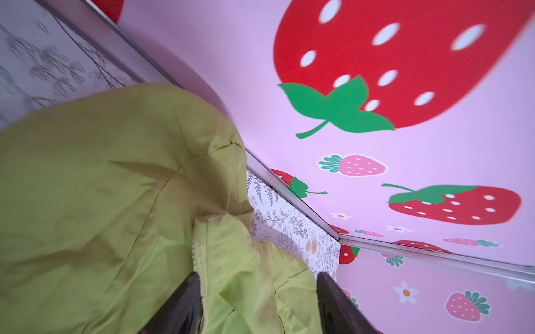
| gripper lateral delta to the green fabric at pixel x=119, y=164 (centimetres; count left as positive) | 11.0 |
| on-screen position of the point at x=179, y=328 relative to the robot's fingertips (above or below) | below |
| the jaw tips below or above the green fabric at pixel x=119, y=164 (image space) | below |
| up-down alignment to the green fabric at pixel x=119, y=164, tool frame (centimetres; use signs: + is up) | 2.8 |
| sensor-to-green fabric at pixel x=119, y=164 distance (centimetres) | 15.0 |
